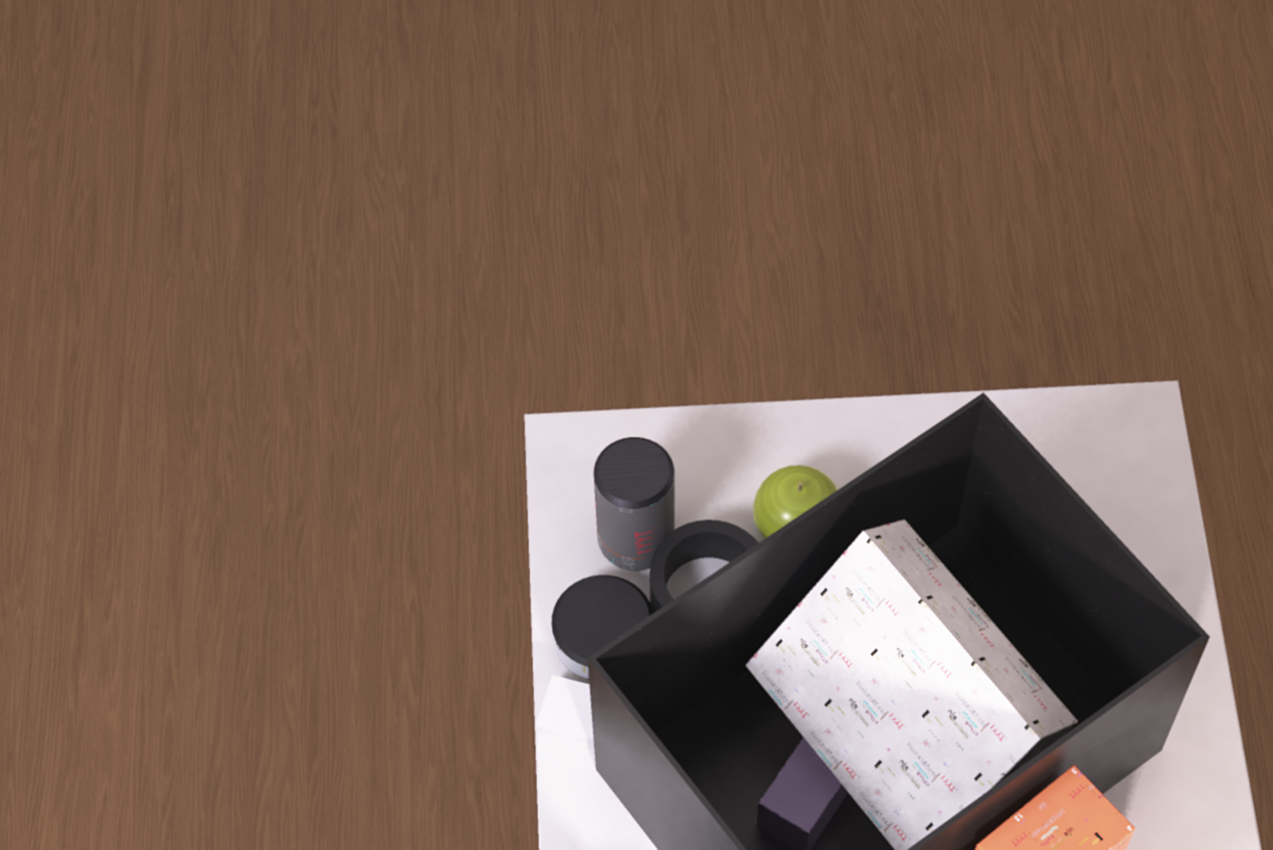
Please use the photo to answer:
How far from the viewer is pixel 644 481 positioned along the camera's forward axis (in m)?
2.091

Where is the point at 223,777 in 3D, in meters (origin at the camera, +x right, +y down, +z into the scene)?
(-0.458, 0.391, 2.863)

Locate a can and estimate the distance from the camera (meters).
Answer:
[634,501], 2.082 meters

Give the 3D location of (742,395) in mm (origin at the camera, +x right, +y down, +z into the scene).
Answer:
(127, -35, 3093)

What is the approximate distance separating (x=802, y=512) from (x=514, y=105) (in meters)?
1.299

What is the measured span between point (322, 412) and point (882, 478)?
1.227m

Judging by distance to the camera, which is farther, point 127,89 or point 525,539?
point 127,89

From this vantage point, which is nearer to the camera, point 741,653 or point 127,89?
point 741,653

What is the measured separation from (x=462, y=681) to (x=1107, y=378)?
0.854 meters

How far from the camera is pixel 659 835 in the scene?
2029 millimetres

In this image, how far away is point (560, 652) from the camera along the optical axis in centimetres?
212.6

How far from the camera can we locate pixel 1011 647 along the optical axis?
1.966m

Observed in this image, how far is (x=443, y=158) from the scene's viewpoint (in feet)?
10.727

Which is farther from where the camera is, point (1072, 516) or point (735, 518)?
point (735, 518)

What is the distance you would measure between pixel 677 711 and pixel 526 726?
0.805m

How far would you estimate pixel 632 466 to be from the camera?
2098mm

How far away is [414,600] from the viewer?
2966mm

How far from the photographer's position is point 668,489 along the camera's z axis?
209.1cm
